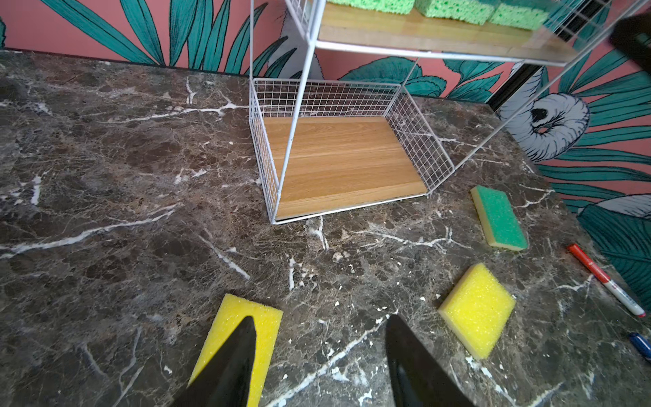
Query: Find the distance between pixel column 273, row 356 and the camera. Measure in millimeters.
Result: 256 mm
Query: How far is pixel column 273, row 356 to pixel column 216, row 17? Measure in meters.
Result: 0.520 m
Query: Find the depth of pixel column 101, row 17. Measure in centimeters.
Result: 38.2 cm
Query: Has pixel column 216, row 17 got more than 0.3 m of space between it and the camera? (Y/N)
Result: Y
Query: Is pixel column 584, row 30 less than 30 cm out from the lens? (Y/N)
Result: N
